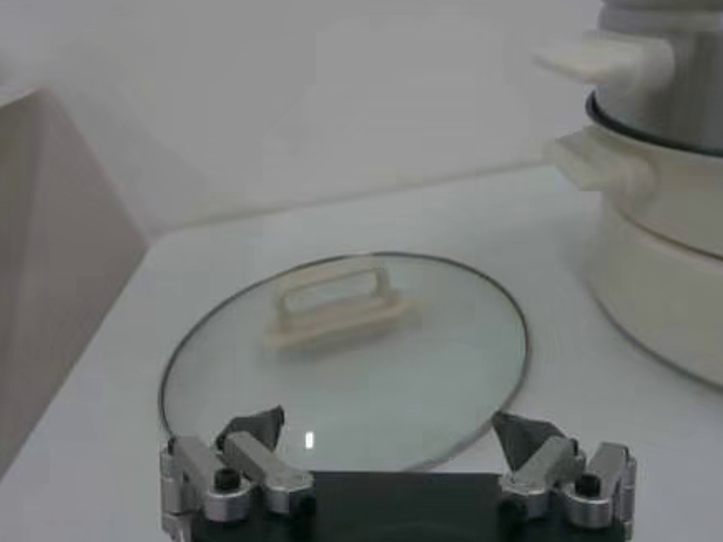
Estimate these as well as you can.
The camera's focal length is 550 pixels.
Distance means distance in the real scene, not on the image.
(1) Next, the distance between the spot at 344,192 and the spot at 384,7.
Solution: approximately 21.1 cm
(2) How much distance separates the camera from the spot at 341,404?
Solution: approximately 37.2 cm
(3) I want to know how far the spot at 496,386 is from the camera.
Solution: approximately 36.2 cm
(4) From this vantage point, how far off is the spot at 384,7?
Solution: approximately 58.5 cm
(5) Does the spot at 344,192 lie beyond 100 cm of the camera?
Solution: nope
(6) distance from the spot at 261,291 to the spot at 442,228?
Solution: approximately 19.8 cm
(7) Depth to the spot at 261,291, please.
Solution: approximately 51.3 cm
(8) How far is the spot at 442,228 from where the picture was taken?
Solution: approximately 57.1 cm
